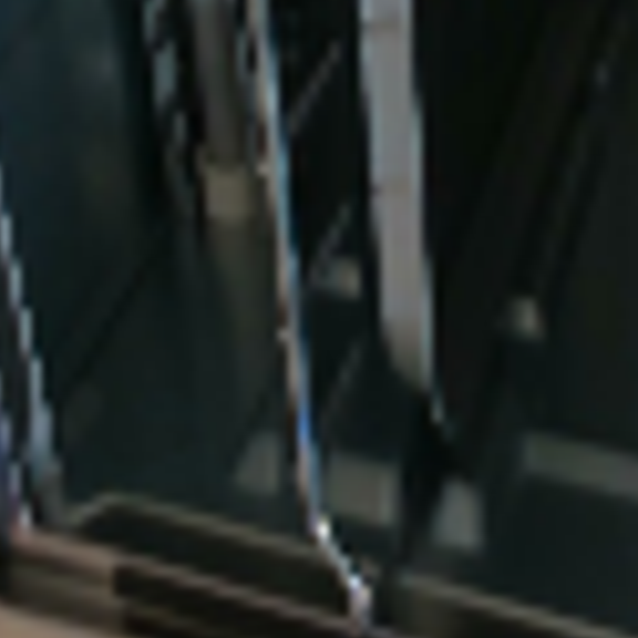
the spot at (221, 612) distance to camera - 26.4 cm
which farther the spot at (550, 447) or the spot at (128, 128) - The spot at (128, 128)
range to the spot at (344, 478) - 26.9 cm
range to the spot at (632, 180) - 32.5 cm
